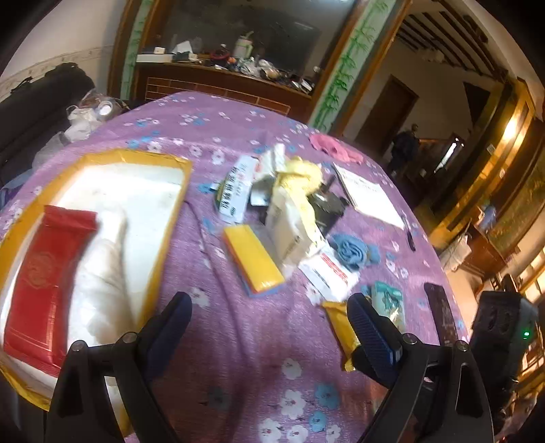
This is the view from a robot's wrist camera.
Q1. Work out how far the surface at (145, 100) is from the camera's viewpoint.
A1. 103.9 cm

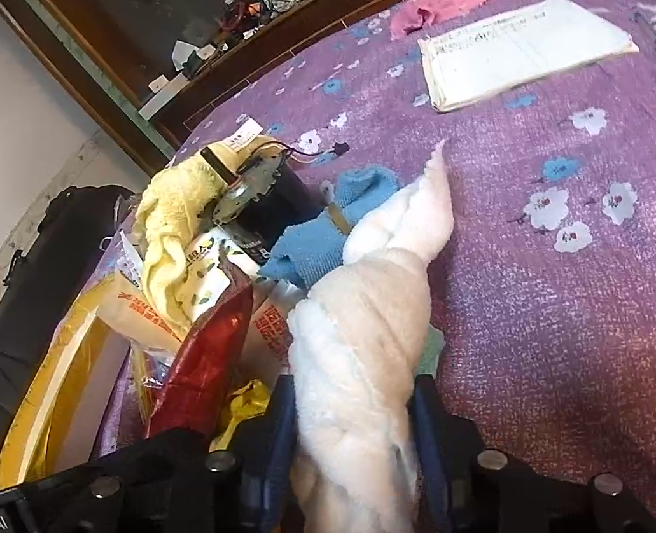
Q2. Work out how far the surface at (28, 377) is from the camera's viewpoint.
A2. 97.9 cm

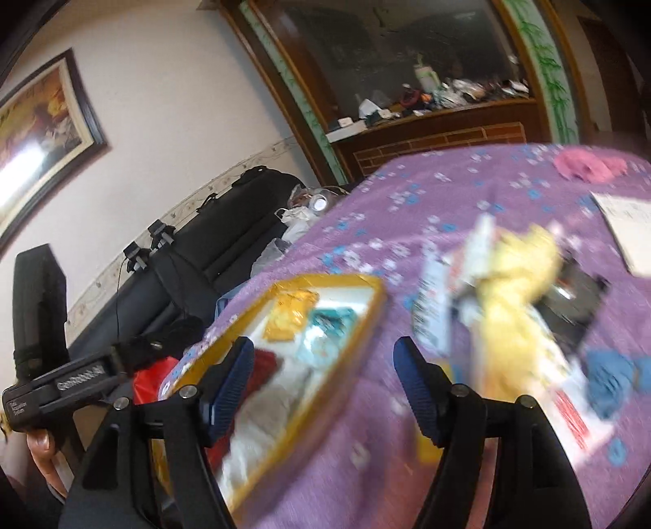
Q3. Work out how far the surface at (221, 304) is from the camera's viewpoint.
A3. 110.6 cm

